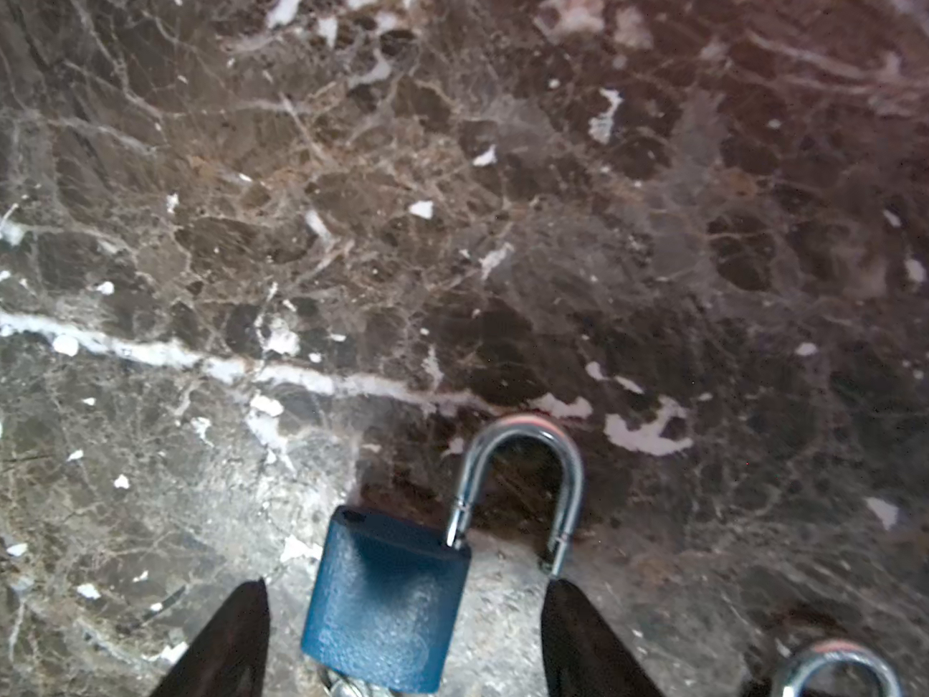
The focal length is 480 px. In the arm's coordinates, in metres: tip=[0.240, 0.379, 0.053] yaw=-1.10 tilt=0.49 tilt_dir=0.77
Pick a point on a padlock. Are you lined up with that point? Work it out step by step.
Padlock: at (386, 604)
Going straight down, the gripper lands at: (411, 550)
Error right in the picture ≈ -0.006 m
Error up in the picture ≈ -0.012 m
Picture right, in the arm's axes = (cos(yaw), sin(yaw)) = (cos(-1.10), sin(-1.10)) = (0.454, -0.891)
Picture up, in the arm's axes = (-sin(yaw), cos(yaw)) = (0.891, 0.454)
Move = error right * picture right + error up * picture up = -0.006 * (0.454, -0.891) + (-0.012) * (0.891, 0.454) = (-0.013, 0.000) m
New position = tip + move = (0.240, 0.379) + (-0.013, 0.000) = (0.227, 0.379) m
Length of the move = sqrt((-0.013)^2 + 0.000^2) = 0.013 m
Lined up (within 0.02 m)? 0.013 < 0.02, so yes
